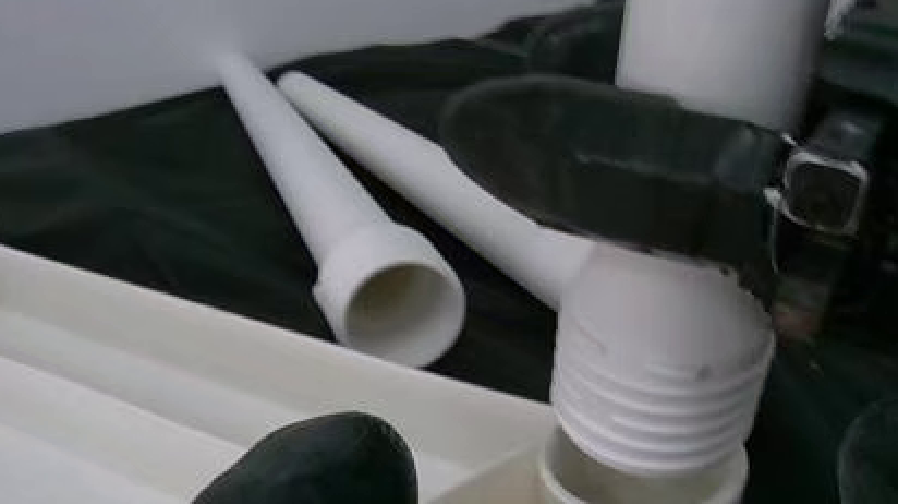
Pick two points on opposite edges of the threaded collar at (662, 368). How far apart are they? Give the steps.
True size ~ 5.3 cm
Endpoints: (555, 345), (762, 390)
Size in the image = sqrt((762 - 555)**2 + (390 - 345)**2) = 212 px
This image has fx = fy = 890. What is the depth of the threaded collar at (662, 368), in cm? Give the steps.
Distance = focal length * true size / size in the image = 890 * 5.3 / 212 = 22.2 cm
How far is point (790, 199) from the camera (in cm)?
13.0
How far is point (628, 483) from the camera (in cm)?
23.2
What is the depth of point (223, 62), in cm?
59.8
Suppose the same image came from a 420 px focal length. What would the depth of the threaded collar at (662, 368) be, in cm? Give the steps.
Distance = focal length * true size / size in the image = 420 * 5.3 / 212 = 10.5 cm
